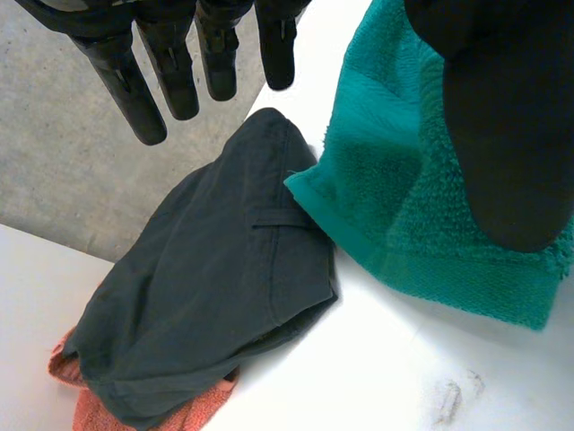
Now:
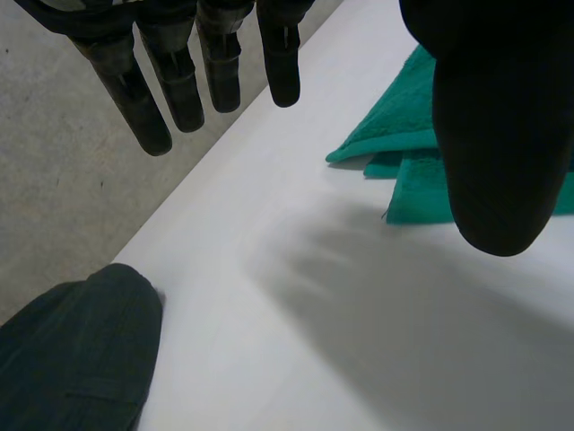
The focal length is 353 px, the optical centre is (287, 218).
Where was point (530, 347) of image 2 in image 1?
out of view
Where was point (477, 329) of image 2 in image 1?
out of view
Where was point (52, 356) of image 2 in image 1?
[220, 208]
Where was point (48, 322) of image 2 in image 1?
[201, 189]
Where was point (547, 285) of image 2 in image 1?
out of view
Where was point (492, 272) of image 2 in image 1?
out of view
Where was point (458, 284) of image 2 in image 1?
out of view
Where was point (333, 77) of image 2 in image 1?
out of view
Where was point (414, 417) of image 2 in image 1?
out of view
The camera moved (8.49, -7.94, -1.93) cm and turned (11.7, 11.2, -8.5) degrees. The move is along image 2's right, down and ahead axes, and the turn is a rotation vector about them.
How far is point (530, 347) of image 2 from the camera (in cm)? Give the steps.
Match in image 1: out of view, so can't triangulate
Depth ≈ 13.4 cm
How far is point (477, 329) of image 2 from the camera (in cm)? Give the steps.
Match in image 1: out of view, so can't triangulate
Depth ≈ 14.7 cm
